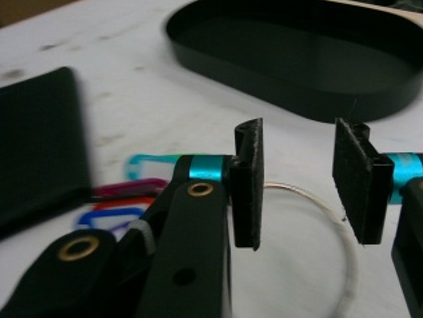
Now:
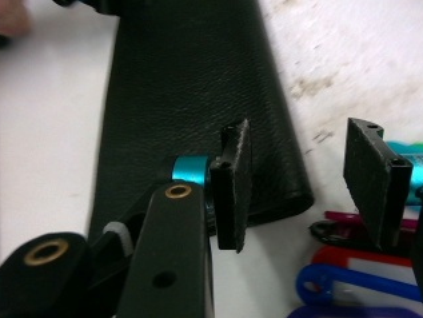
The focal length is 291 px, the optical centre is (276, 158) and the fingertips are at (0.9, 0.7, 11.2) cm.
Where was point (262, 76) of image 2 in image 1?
[72, 137]
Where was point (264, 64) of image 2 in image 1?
[76, 131]
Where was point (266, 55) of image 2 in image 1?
[79, 126]
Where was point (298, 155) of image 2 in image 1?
[91, 173]
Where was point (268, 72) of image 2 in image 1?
[79, 133]
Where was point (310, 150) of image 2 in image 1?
[101, 171]
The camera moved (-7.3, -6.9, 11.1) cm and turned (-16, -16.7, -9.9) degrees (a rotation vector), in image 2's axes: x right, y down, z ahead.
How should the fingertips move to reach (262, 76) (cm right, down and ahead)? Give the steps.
Match in image 1: (72, 137)
Lens distortion: small
With the camera's turn undone = (72, 137) rotated by (16, 16.7, 9.9) degrees = (183, 34)
Parallax in x = 183 − 262 = -79 px
Pixels from centre = 183 − 276 = -93 px
Depth = (focal length × move right − pixels from centre × move ahead) ÷ parallax = (291 × (-7.3) − (-93) × 11.1) ÷ (-79) = (-2124.3 − (-1032.3)) ÷ (-79) = -1092 ÷ (-79) = 13.8 cm
Right of the camera = (x − centre x) × depth ÷ focal length = (262 − 276) × 13.8 ÷ 291 = -0.7 cm
Down from the camera = (y − centre y) × depth ÷ focal length = (76 − 158) × 13.8 ÷ 291 = -3.9 cm
From the fingertips = (right, down, depth) − fingertips = (-0.7, -3.9, 13.8) − (0.9, 0.7, 11.2) = (-1.6, -4.6, 2.6) cm
Between the fingers? no
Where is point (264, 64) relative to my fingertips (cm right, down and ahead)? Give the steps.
Match in image 1: (76, 131)
Lens distortion: small
With the camera's turn undone = (76, 131) rotated by (16, 16.7, 9.9) degrees = (186, 29)
Parallax in x = 186 − 264 = -78 px
Pixels from centre = 186 − 276 = -90 px
Depth = (focal length × move right − pixels from centre × move ahead) ÷ parallax = (291 × (-7.3) − (-90) × 11.1) ÷ (-78) = (-2124.3 − (-999)) ÷ (-78) = -1125.3 ÷ (-78) = 14.4 cm
Right of the camera = (x − centre x) × depth ÷ focal length = (264 − 276) × 14.4 ÷ 291 = -0.6 cm
Down from the camera = (y − centre y) × depth ÷ focal length = (64 − 158) × 14.4 ÷ 291 = -4.7 cm
From the fingertips = (right, down, depth) − fingertips = (-0.6, -4.7, 14.4) − (0.9, 0.7, 11.2) = (-1.5, -5.4, 3.2) cm
Between the fingers? no
